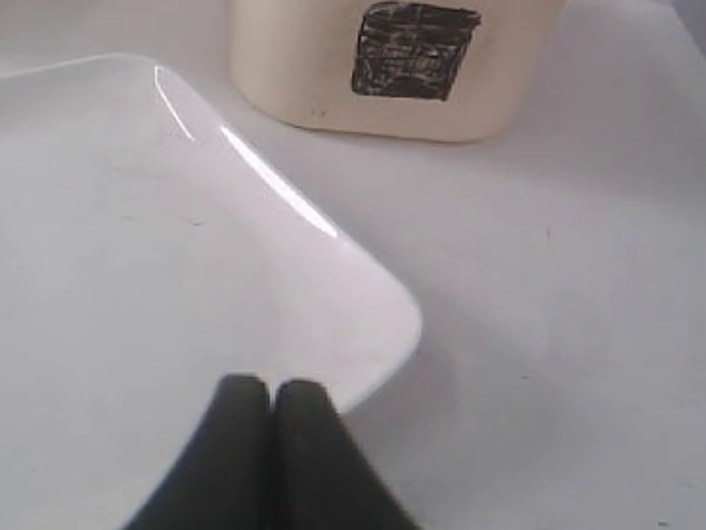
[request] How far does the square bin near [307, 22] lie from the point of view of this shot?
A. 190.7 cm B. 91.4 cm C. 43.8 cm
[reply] C. 43.8 cm
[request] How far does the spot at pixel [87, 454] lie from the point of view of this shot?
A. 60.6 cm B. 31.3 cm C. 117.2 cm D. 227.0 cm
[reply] B. 31.3 cm
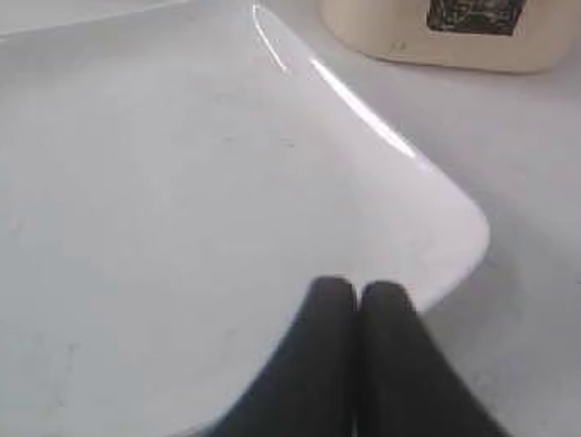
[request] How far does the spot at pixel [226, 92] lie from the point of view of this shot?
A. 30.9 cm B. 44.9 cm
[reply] B. 44.9 cm
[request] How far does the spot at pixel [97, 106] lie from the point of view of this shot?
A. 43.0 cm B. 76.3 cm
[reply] A. 43.0 cm
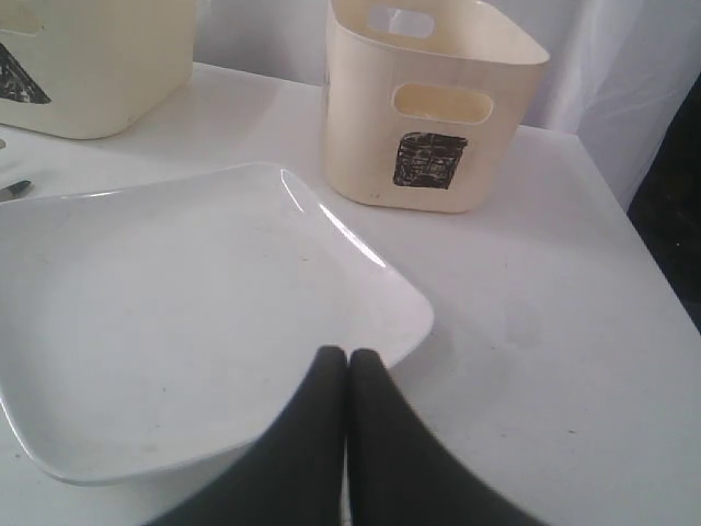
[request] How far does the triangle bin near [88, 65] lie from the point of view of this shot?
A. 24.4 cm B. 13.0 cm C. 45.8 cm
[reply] C. 45.8 cm
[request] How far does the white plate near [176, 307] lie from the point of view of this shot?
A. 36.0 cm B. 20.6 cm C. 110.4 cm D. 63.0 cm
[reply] A. 36.0 cm
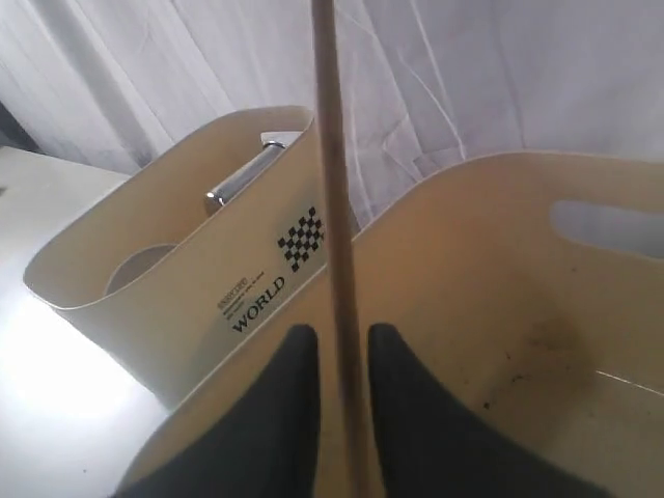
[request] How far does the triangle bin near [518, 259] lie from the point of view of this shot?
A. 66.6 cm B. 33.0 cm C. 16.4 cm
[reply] B. 33.0 cm
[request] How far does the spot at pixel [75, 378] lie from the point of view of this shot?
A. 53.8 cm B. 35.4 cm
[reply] A. 53.8 cm
